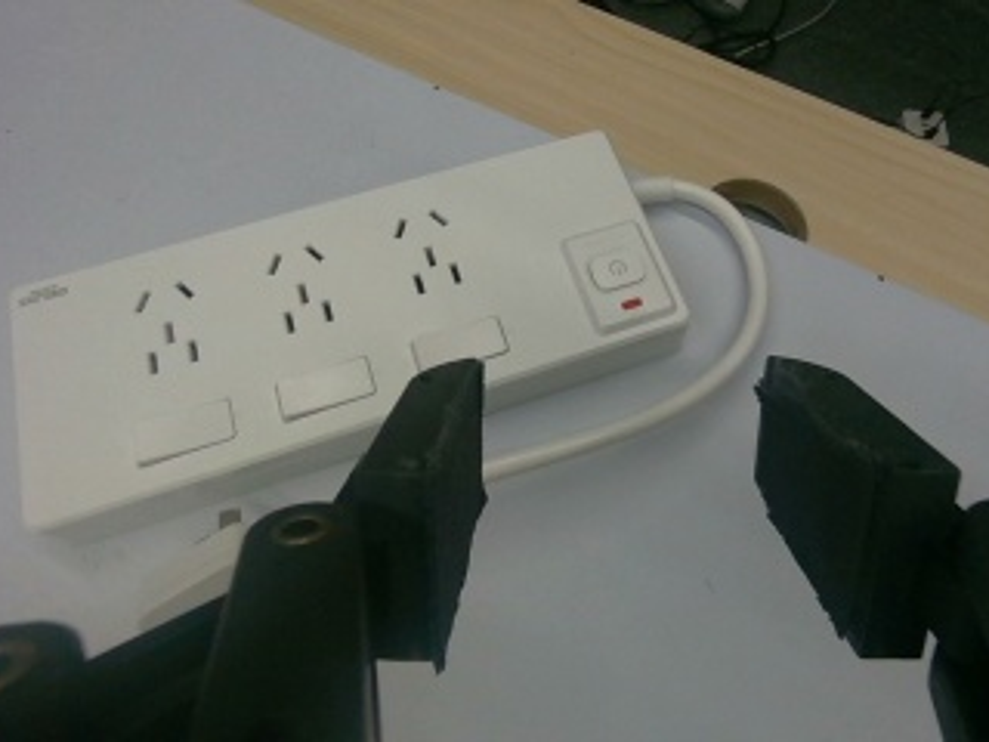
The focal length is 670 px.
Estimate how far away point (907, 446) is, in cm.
7.5
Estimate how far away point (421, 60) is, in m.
0.329
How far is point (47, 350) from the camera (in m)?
0.215
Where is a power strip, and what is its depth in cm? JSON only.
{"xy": [224, 353], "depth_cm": 21.5}
